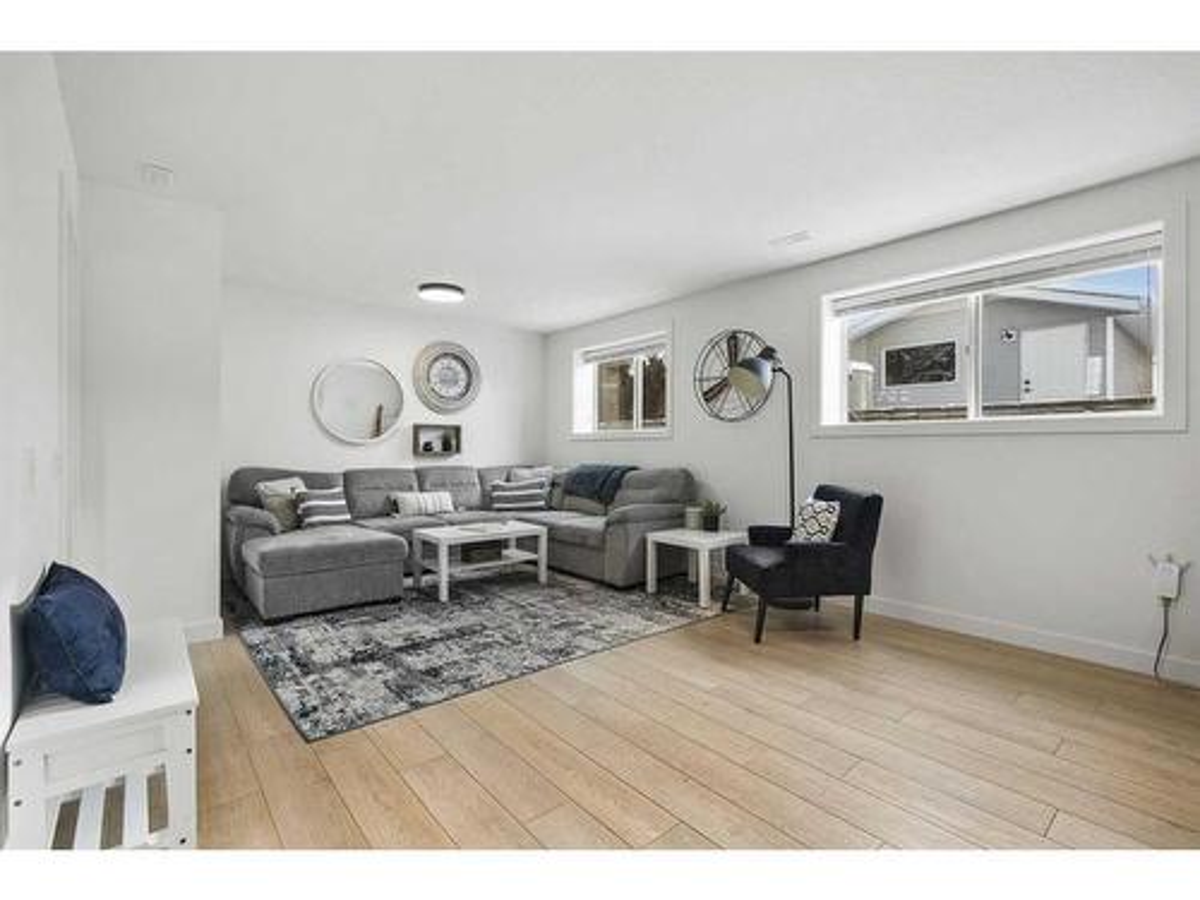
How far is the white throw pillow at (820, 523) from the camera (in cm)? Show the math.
Endpoints: (795, 520), (839, 520)
Physical span: about 25.8 cm
Apparent span = 839 - 795 = 44 px
Focal length: about 560 px
Distance = focal length * physical span / apparent span = 560 * 25.8 / 44 = 328.4 cm
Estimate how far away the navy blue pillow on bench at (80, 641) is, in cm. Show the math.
Endpoints: (71, 565), (72, 701)
Physical span: about 33.7 cm
Apparent span = sqrt((72 - 71)^2 + (701 - 565)^2) = 136 px
Distance = focal length * physical span / apparent span = 560 * 33.7 / 136 = 138.8 cm
